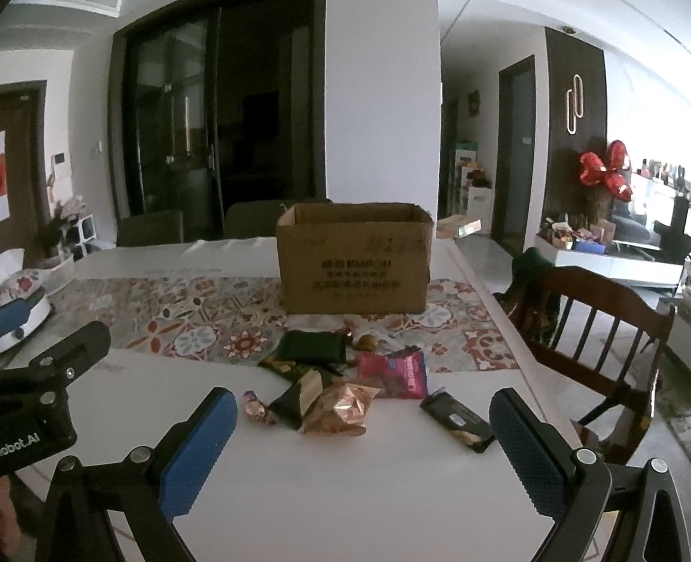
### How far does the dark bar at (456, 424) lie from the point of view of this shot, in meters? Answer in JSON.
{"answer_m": 0.271}

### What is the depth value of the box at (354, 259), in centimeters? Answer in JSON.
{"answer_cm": 45.4}

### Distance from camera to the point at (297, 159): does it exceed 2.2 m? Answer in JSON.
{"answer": false}

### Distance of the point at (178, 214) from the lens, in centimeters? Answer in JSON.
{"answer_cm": 98.3}

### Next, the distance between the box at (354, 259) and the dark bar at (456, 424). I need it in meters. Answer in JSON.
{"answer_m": 0.272}

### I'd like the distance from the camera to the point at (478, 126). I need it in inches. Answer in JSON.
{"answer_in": 141.7}

